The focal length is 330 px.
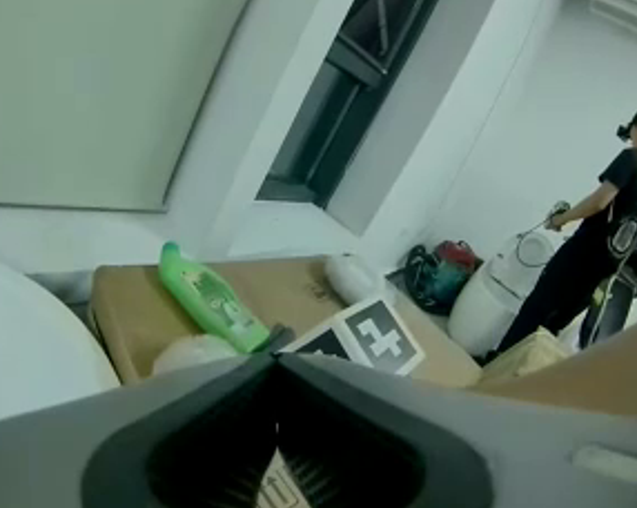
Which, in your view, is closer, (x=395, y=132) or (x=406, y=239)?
(x=395, y=132)

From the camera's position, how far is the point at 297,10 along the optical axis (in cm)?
55.5

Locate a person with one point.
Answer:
(611, 219)

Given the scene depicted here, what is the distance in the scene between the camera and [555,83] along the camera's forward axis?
2.04 meters

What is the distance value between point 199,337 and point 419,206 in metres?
1.69

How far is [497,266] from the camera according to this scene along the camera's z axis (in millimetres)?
2150

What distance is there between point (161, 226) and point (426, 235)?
6.937 ft

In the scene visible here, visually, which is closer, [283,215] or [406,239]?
[283,215]

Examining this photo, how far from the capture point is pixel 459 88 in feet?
4.13

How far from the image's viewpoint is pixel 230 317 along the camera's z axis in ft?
1.60

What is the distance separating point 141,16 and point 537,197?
2666 millimetres

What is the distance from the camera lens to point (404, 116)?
1.31m

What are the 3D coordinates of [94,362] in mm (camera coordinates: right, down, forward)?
(-287, 153, 385)

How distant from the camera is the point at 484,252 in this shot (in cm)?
253.4

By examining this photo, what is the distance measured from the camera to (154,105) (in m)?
0.63

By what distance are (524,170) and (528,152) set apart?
0.14 meters

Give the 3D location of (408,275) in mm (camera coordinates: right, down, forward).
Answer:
(667, 164, 2492)
